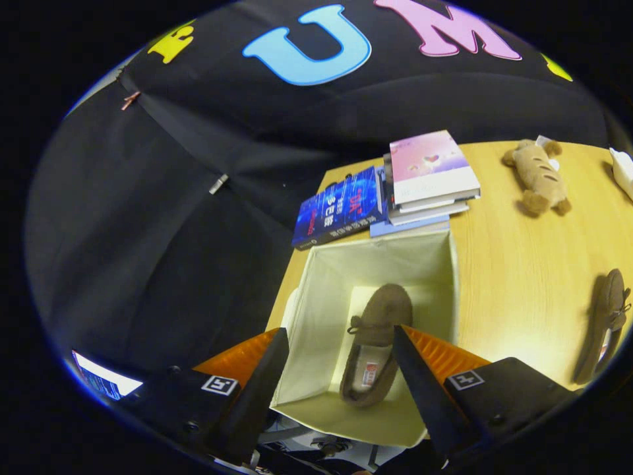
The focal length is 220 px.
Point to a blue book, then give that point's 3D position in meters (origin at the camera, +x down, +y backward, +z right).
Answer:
(339, 211), at (-0.069, -0.493, 0.053)

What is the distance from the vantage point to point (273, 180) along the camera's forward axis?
0.912 metres

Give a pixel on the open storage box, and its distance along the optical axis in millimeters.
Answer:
(322, 284), 311 millimeters

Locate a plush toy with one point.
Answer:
(539,177)

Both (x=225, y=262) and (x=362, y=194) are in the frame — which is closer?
(x=362, y=194)

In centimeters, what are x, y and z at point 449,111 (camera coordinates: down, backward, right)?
(-42.6, -42.8, 36.2)

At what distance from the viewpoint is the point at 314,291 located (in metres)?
0.294

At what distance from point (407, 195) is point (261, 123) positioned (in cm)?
62.4

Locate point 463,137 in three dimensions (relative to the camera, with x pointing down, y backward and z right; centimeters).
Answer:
(-36.5, -48.4, 43.9)

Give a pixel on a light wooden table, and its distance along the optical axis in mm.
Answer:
(521, 263), 239 mm

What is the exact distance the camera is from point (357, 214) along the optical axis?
44.3 centimetres

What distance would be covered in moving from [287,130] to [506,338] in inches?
34.52

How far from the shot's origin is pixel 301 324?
26.4 centimetres

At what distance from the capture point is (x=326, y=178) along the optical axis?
77.7cm

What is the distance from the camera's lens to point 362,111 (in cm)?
54.0

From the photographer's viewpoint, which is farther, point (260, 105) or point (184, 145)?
point (184, 145)

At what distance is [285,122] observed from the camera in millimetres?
649

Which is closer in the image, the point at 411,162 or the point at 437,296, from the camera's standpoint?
the point at 437,296

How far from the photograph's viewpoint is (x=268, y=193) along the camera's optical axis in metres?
0.946

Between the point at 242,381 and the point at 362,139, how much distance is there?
0.748 meters

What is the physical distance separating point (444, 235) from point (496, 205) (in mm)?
269

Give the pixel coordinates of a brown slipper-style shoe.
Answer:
[375,340]
